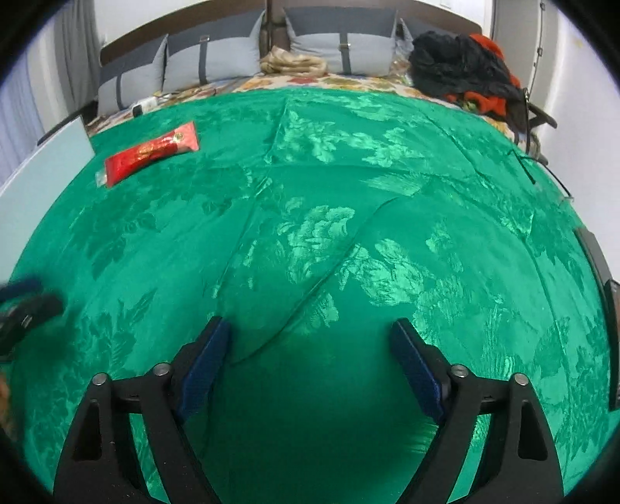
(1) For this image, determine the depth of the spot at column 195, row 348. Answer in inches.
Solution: It's 3.4 in away.
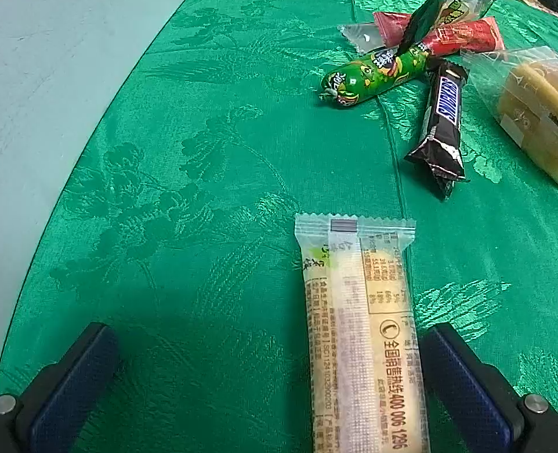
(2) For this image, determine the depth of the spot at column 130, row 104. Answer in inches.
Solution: It's 7.5 in away.
